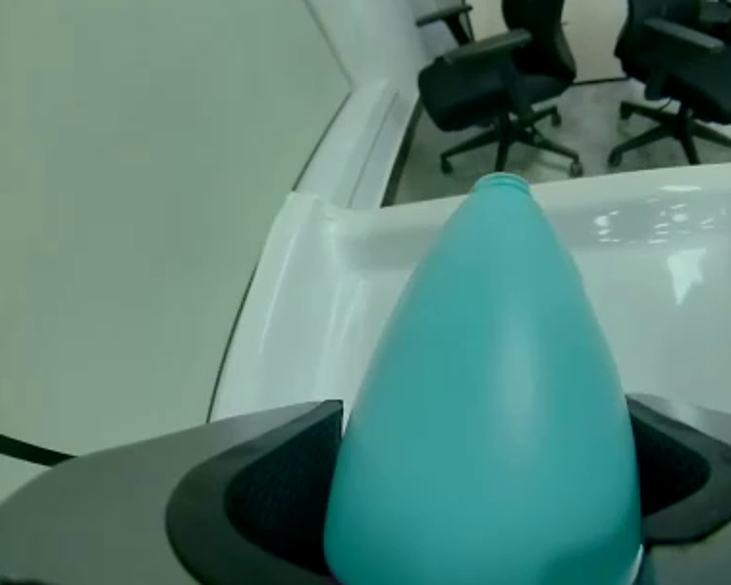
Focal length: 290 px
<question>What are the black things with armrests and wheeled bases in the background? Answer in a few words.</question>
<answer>Office chairs</answer>
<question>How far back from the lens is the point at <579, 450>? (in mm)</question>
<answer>57mm</answer>
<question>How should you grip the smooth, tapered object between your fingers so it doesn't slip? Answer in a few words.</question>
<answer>Firmly, around its wider part</answer>
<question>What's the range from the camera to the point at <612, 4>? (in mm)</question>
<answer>702mm</answer>
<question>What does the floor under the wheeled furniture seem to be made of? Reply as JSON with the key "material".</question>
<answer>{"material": "concrete"}</answer>
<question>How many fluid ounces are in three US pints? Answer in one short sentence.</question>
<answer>Three US pints are 48 US fluid ounces.</answer>
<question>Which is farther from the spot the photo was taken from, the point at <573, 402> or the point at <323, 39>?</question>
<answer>the point at <323, 39></answer>
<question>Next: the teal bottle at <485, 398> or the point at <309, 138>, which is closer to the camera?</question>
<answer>the teal bottle at <485, 398></answer>
